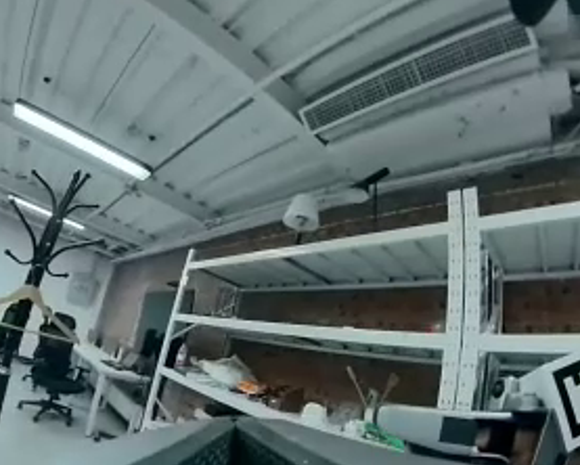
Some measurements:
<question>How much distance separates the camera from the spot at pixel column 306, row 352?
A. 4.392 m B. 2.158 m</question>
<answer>B.</answer>
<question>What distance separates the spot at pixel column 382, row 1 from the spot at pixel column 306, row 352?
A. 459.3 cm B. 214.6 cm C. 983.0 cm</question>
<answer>B.</answer>
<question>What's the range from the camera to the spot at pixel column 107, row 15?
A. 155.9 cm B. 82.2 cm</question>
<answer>A.</answer>
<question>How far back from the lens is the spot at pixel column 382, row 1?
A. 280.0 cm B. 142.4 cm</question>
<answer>B.</answer>
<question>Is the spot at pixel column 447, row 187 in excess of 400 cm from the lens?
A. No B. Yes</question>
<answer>A.</answer>
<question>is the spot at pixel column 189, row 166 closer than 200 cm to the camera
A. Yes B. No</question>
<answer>B.</answer>
